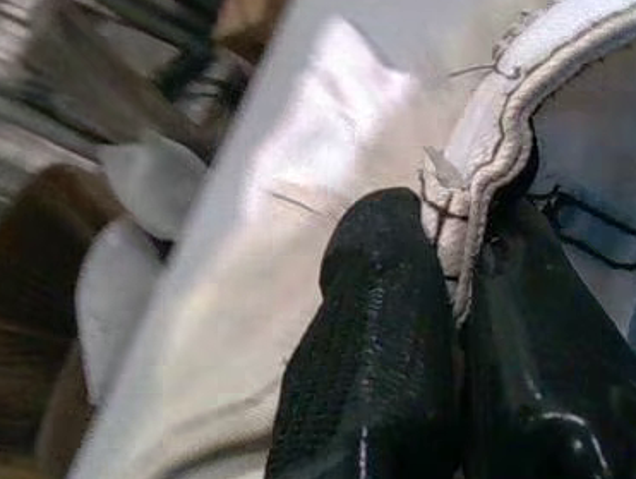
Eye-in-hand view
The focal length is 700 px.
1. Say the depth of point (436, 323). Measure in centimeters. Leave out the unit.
6.8
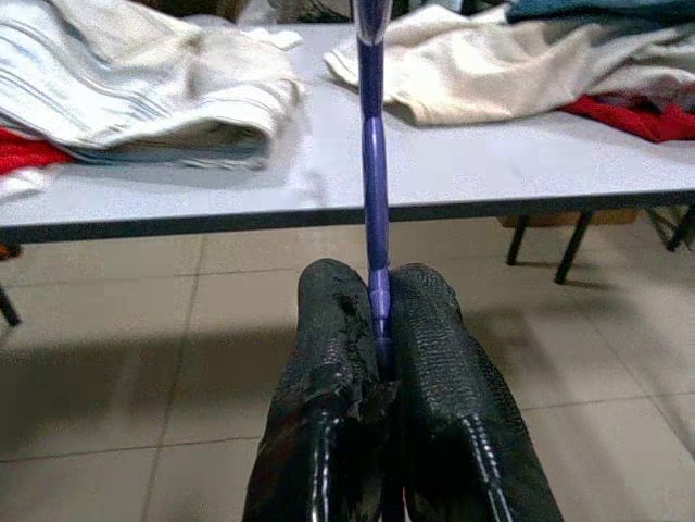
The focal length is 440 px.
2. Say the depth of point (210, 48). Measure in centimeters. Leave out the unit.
42.4
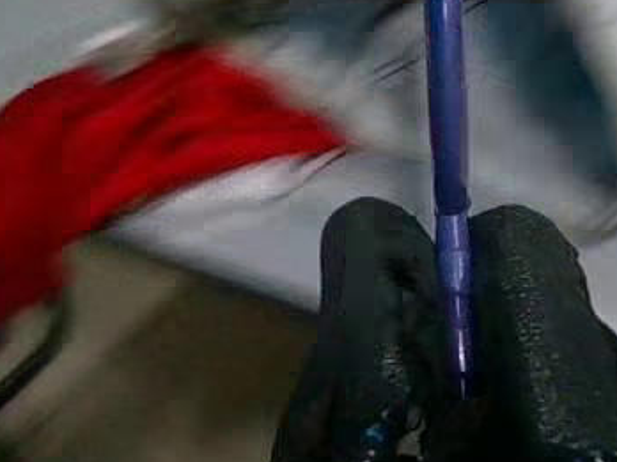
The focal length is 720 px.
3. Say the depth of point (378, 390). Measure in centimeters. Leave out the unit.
6.1
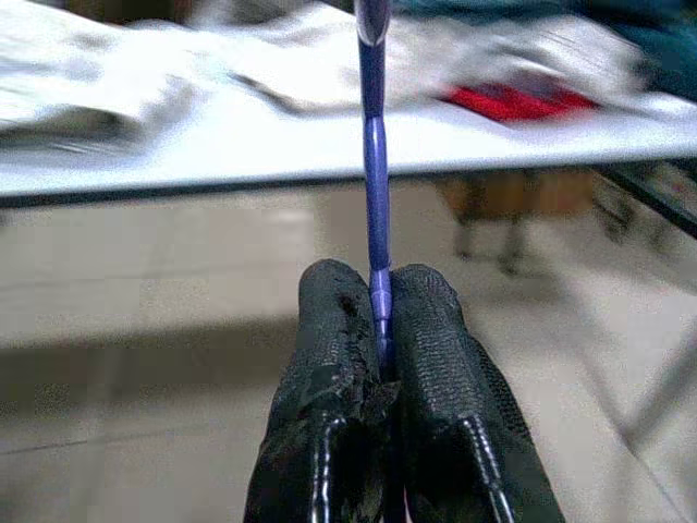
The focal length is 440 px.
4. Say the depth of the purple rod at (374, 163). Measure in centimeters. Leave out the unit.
9.8
